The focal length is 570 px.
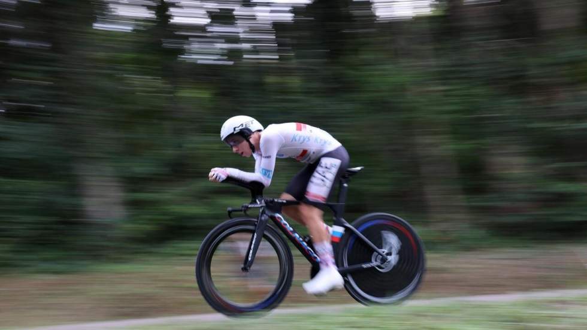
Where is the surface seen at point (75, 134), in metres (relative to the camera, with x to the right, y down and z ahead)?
(-2.79, -0.39, 7.30)

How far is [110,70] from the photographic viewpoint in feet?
25.0

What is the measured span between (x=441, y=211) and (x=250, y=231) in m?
4.26

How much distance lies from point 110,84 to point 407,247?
462cm

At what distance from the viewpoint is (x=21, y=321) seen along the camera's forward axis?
16.9ft

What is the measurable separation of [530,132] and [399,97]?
1.94 metres

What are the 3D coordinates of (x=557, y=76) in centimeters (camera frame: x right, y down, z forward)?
(384, -128, 830)

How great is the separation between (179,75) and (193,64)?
265 mm

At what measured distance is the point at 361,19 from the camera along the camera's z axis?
8859mm

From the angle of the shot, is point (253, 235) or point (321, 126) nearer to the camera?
point (253, 235)

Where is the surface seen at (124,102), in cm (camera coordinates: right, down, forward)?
(-230, -86, 779)

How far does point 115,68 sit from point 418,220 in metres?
4.76

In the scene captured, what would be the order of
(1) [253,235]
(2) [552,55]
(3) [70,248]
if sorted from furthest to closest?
(2) [552,55]
(3) [70,248]
(1) [253,235]

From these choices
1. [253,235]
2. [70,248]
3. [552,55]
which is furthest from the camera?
[552,55]

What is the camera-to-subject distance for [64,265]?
684 cm

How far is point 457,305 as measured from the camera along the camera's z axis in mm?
4629

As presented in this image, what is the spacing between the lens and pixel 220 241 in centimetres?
462

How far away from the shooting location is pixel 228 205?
7.80m

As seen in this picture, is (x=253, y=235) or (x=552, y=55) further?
(x=552, y=55)

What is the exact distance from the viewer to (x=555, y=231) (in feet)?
26.2

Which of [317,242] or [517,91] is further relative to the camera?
[517,91]

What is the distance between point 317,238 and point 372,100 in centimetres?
400

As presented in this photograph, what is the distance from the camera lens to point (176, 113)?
8.23 m
